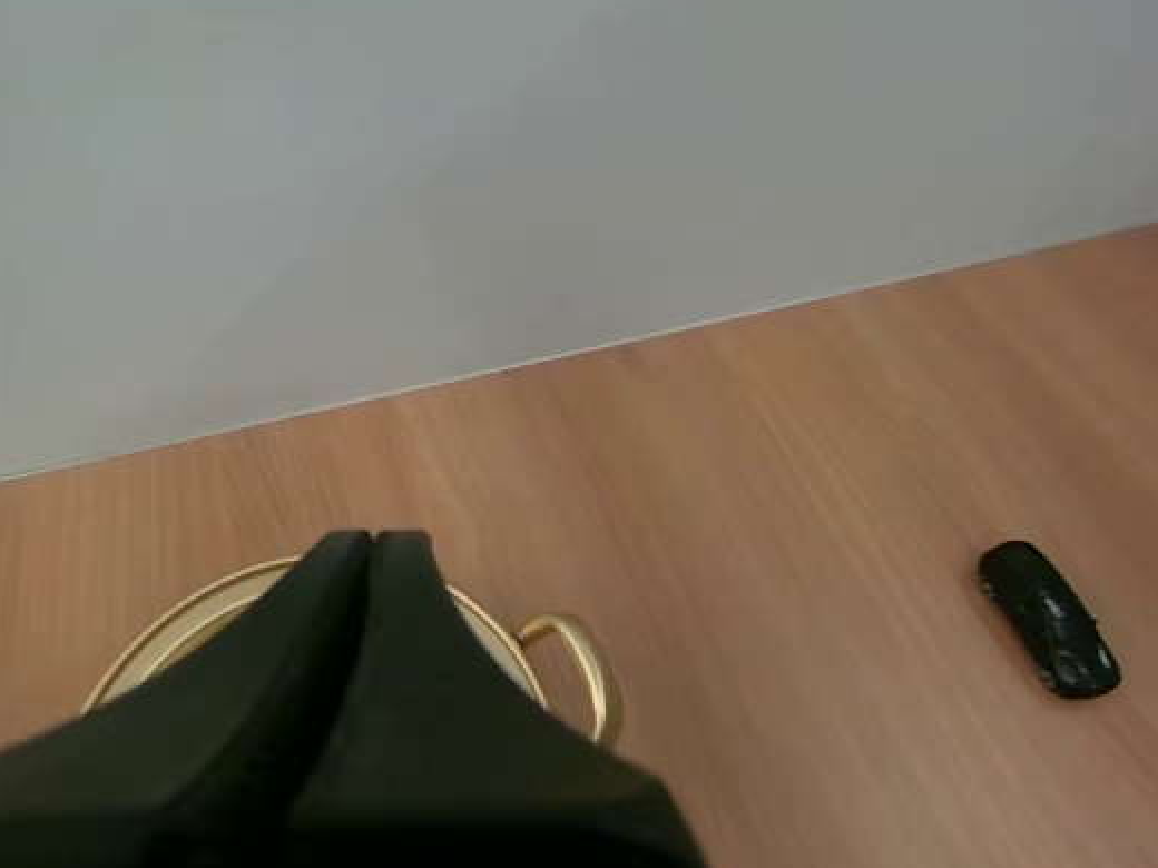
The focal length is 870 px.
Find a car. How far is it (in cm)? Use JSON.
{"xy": [1049, 622], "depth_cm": 36.1}
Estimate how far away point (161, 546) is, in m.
0.41
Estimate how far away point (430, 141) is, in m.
0.35
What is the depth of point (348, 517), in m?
0.42
